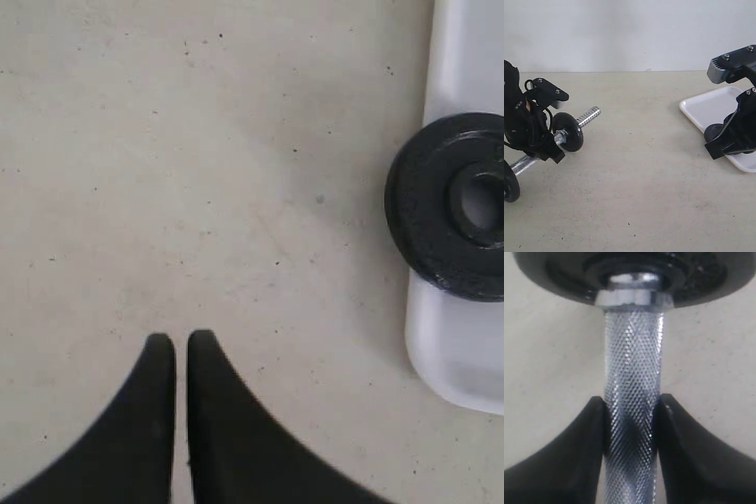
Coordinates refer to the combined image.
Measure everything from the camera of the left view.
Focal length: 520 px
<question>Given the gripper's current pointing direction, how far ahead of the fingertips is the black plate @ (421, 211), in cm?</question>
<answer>The black plate @ (421, 211) is 13.3 cm ahead.</answer>
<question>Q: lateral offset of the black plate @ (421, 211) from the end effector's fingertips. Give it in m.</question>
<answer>Looks like 0.117 m to the right.</answer>
